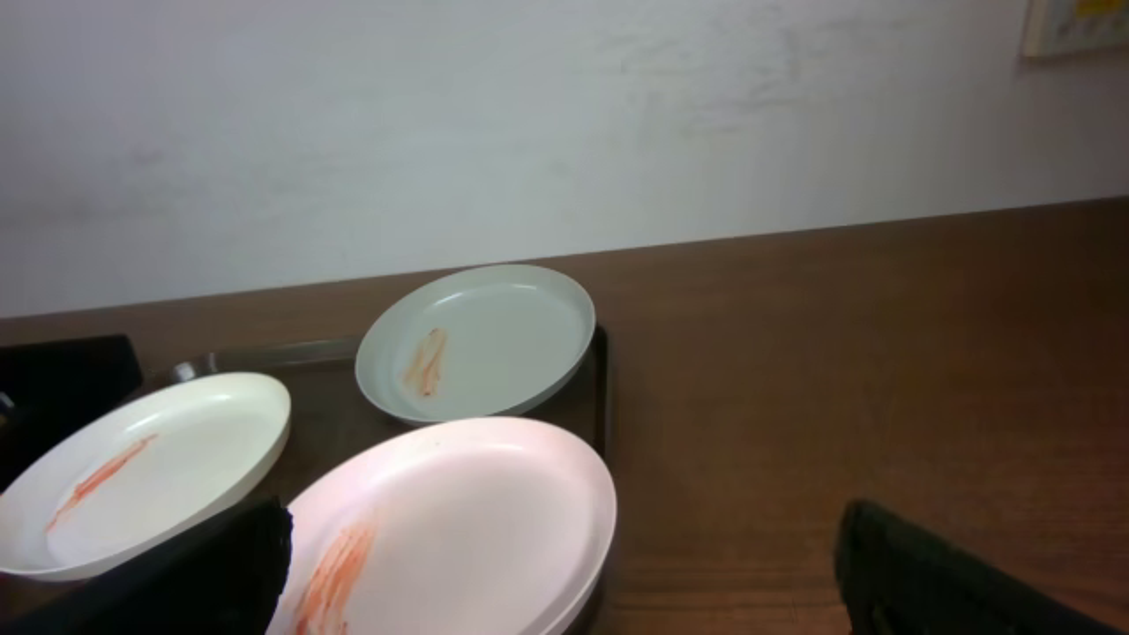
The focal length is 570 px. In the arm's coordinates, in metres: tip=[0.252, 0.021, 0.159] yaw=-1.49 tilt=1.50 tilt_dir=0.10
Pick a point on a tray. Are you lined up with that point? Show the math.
Tray: pixel (339, 424)
Spot straight below the gripper: below the picture
Error right in the picture ≈ -0.195 m
Error up in the picture ≈ 0.261 m
Picture right, in the arm's axes = (cos(yaw), sin(yaw)) = (cos(-1.49), sin(-1.49)) = (0.081, -0.997)
Picture up, in the arm's axes = (-sin(yaw), cos(yaw)) = (0.997, 0.081)
Move = error right × picture right + error up × picture up = -0.195 × (0.081, -0.997) + 0.261 × (0.997, 0.081) = (0.244, 0.216) m
Target = tip + move = (0.252, 0.021) + (0.244, 0.216) = (0.496, 0.237) m
Distance to move = √(0.244² + 0.216²) = 0.326 m
Lined up (within 0.02 m)? 0.326 ≥ 0.02, so no
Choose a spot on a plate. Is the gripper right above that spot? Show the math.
Plate: pixel (471, 350)
Spot straight below the gripper: below the picture
Error right in the picture ≈ -0.100 m
Error up in the picture ≈ 0.318 m
Picture right, in the arm's axes = (cos(yaw), sin(yaw)) = (cos(-1.49), sin(-1.49)) = (0.081, -0.997)
Picture up, in the arm's axes = (-sin(yaw), cos(yaw)) = (0.997, 0.081)
Move = error right × picture right + error up × picture up = -0.100 × (0.081, -0.997) + 0.318 × (0.997, 0.081) = (0.309, 0.125) m
Target = tip + move = (0.252, 0.021) + (0.309, 0.125) = (0.561, 0.146) m
Distance to move = √(0.309² + 0.125²) = 0.333 m
Lined up (within 0.02 m)? 0.333 ≥ 0.02, so no
